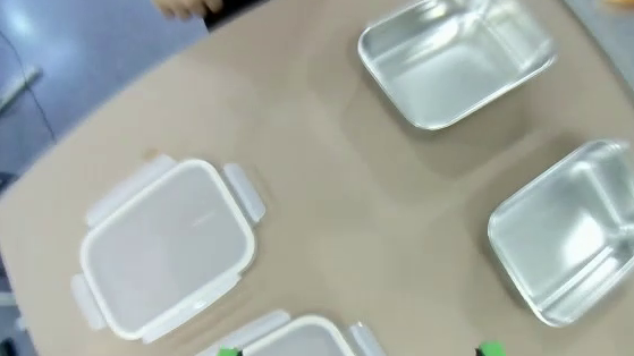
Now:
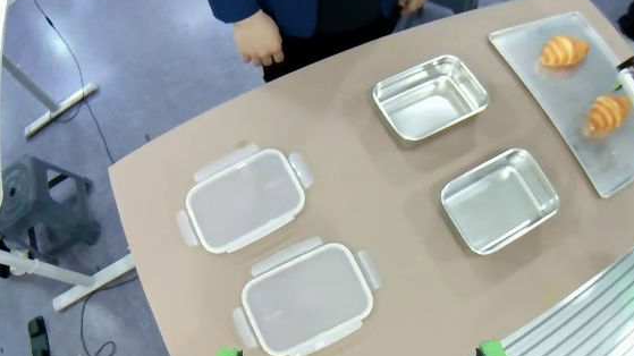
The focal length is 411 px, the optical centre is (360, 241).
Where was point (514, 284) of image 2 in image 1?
[590, 347]
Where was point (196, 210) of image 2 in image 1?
[97, 272]
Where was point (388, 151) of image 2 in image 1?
[390, 145]
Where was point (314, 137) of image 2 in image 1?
[264, 131]
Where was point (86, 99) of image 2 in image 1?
[29, 85]
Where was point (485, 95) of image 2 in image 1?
[547, 47]
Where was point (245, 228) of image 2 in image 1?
[167, 299]
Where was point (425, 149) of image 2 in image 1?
[452, 137]
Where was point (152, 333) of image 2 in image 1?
hidden
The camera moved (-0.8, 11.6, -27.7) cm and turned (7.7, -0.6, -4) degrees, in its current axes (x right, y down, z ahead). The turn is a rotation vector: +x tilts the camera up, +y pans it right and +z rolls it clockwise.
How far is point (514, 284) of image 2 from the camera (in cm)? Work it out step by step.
Match in image 1: (590, 347)
Lens distortion: too large to triangulate
Depth: about 64.8 cm
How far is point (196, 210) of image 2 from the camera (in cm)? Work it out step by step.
Match in image 1: (97, 272)
Lens distortion: too large to triangulate
Depth: about 65.1 cm
